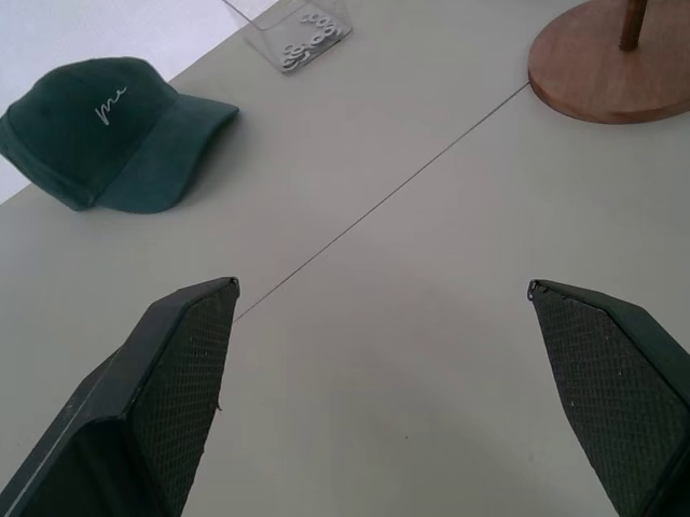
When you look at this picture and think about how far things are from the camera, which would you say is nearer, the surface at (165, 201) or the surface at (637, 396)?
The surface at (637, 396)
How far is the navy cap @ (108, 135) from the surface at (637, 396) (centimeters)?
49.5 centimetres
Between the surface at (417, 105) and the navy cap @ (108, 135), which is further from where the shot was taken?
The navy cap @ (108, 135)
